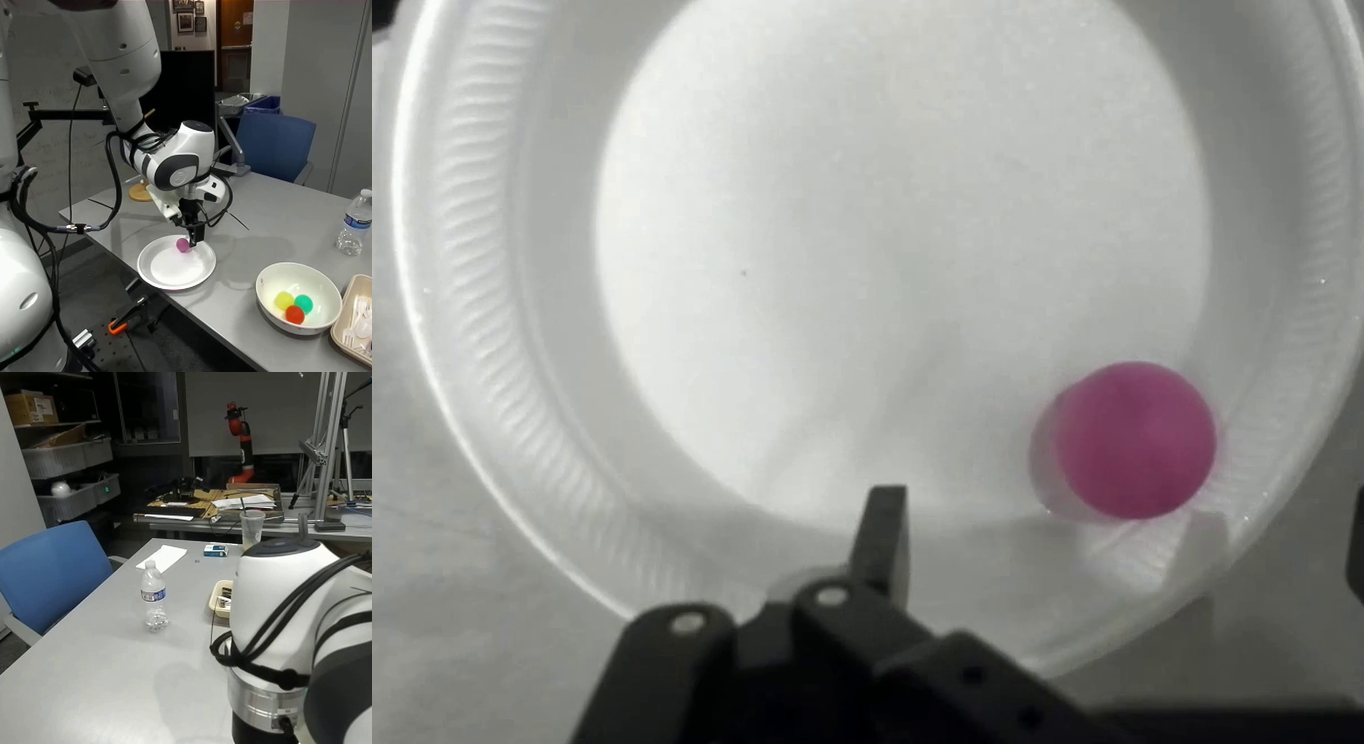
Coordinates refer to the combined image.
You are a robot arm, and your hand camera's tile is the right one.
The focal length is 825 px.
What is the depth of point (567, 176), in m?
0.189
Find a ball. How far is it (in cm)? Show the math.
Position in the image: (1136, 442)
Edge pixels: (1065, 481), (1205, 399)
Size in pixels = sqrt((1205 - 1065)^2 + (481 - 399)^2) = 162 px
True size ≈ 4.2 cm
Distance from the camera = focal length * true size / size in pixels = 825 * 4.2 / 162 = 21.4 cm
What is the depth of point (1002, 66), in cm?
20.6
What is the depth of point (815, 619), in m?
0.110
